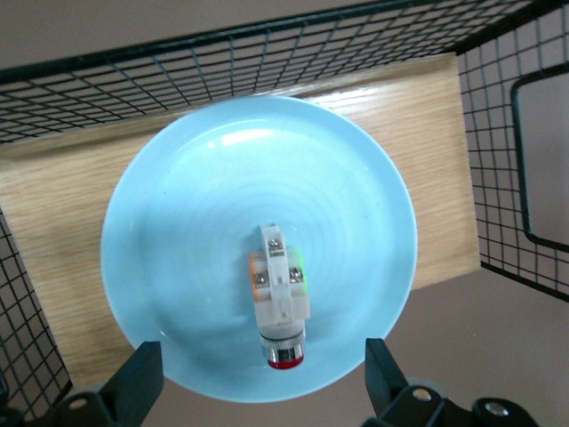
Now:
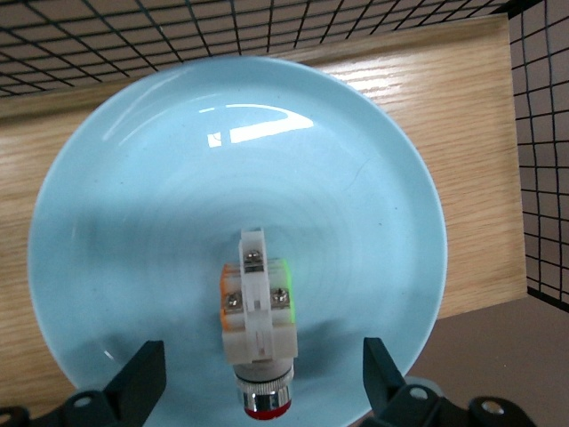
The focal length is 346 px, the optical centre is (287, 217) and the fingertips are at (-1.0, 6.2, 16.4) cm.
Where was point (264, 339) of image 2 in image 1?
[285, 306]
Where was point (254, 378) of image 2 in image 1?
[276, 337]
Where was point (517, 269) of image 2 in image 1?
[472, 248]
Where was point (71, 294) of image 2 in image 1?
[129, 283]
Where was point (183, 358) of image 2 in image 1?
[216, 329]
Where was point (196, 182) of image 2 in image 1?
[223, 190]
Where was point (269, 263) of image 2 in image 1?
[286, 250]
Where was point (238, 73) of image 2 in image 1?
[254, 106]
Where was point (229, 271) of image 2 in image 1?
[255, 257]
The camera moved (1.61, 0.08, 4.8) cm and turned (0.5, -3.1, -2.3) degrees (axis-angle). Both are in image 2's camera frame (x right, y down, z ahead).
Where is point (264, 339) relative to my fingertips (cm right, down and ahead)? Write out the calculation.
In image 1: (285, 306)
Lens distortion: small
Corrected for the turn = (285, 306) rotated by (-0.5, 3.1, 2.3) degrees = (300, 310)
Shift in x = 300 − 264 = 36 px
Pixels from centre = 300 − 287 = 13 px
Depth = (focal length × move right − pixels from centre × move ahead) / shift = (346 × 1.61 − 13 × 4.8) / 36 = (557.06 − 62.4) / 36 = 494.66 / 36 = 13.7 cm
Right of the camera = (x − centre x) × depth / focal length = (264 − 287) × 13.7 / 346 = -0.9 cm
Down from the camera = (y − centre y) × depth / focal length = (339 − 217) × 13.7 / 346 = 4.8 cm
From the fingertips = (right, down, depth) − fingertips = (-0.9, 4.8, 13.7) − (-1.0, 6.2, 16.4) = (0.1, -1.4, -2.7) cm
Between the fingers? maybe
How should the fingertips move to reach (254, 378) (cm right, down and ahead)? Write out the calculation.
In image 1: (276, 337)
Lens distortion: small
Corrected for the turn = (276, 337) rotated by (-0.5, 3.1, 2.3) degrees = (290, 340)
Shift in y = 340 − 378 = -38 px
Pixels from centre = 340 − 217 = 123 px
Depth = (focal length × move down − pixels from centre × move ahead) / shift = (346 × 0.08 − 123 × 4.8) / (-38) = (27.68 − 590.4) / (-38) = -562.72 / (-38) = 14.8 cm
Right of the camera = (x − centre x) × depth / focal length = (254 − 287) × 14.8 / 346 = -1.4 cm
Down from the camera = (y − centre y) × depth / focal length = (378 − 217) × 14.8 / 346 = 6.9 cm
From the fingertips = (right, down, depth) − fingertips = (-1.4, 6.9, 14.8) − (-1.0, 6.2, 16.4) = (-0.4, 0.7, -1.6) cm
Between the fingers? yes
